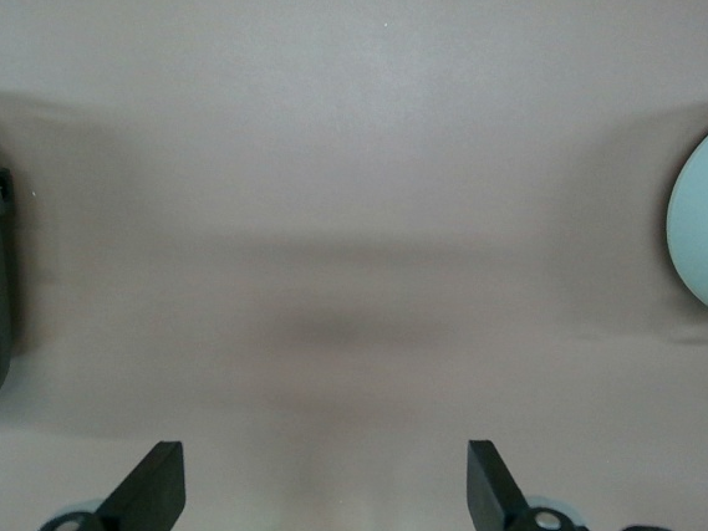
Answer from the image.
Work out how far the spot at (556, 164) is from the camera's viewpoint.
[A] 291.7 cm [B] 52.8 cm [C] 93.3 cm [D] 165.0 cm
[B] 52.8 cm
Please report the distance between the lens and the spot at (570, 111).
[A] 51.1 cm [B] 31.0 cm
[A] 51.1 cm
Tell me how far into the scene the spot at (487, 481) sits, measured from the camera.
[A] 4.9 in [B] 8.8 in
[A] 4.9 in
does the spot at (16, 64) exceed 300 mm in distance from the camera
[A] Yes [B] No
[A] Yes
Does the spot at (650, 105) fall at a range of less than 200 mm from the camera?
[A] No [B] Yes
[A] No
